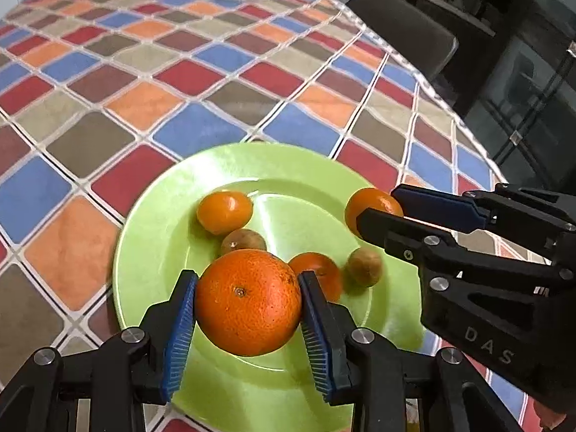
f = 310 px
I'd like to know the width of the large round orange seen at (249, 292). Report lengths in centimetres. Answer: Probably around 3.7 cm.
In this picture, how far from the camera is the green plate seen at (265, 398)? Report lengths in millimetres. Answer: Its depth is about 145 mm.
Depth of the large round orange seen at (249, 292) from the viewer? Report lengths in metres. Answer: It's 0.097 m away.
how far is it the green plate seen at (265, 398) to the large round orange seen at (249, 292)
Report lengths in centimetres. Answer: roughly 9.4 cm
